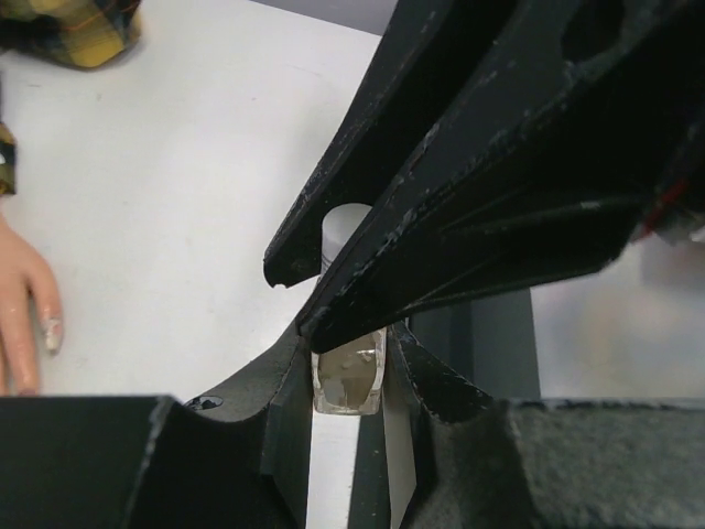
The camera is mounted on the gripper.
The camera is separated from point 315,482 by 32.9 cm.
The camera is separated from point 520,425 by 3.5 cm.
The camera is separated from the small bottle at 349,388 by 12.2 cm.
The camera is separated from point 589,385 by 42.1 cm.
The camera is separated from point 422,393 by 8.2 cm.
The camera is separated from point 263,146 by 49.8 cm.
